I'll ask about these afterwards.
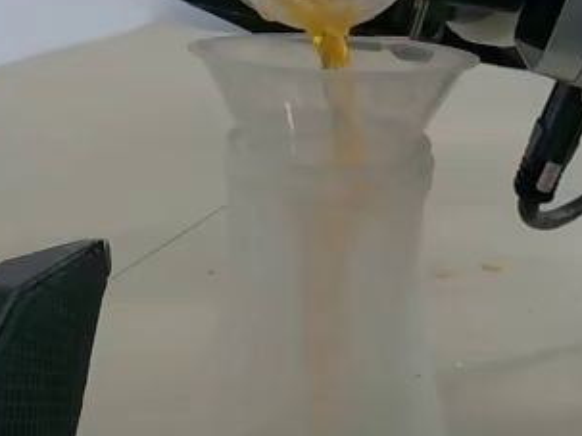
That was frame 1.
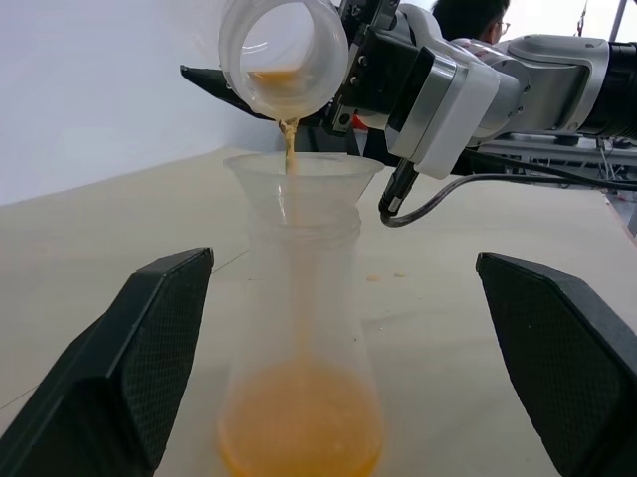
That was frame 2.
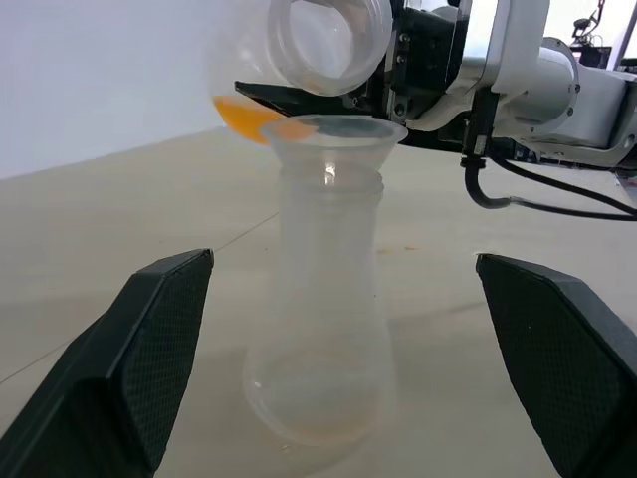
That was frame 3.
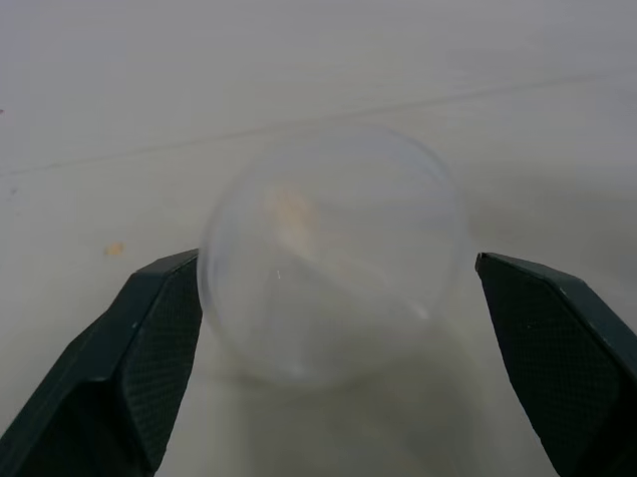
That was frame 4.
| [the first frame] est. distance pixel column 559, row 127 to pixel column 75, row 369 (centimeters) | 14.8 |
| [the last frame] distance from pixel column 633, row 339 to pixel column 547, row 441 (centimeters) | 2.5 |
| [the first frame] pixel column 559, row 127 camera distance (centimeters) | 19.4 |
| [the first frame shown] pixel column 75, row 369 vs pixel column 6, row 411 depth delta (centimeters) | 2.0 |
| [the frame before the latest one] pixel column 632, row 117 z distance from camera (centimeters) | 23.8 |
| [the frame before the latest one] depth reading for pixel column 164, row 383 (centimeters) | 7.0 |
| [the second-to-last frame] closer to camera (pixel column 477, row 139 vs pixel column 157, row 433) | pixel column 157, row 433 |
